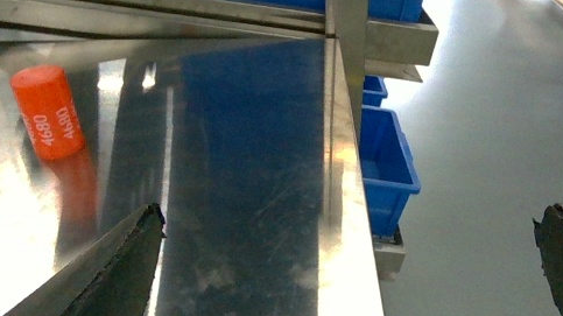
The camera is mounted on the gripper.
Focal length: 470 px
1. Tell me how long the capacitor is, end to end. Measure in cm.
9.3
2. closest to cam between the capacitor and the small blue bin?
capacitor
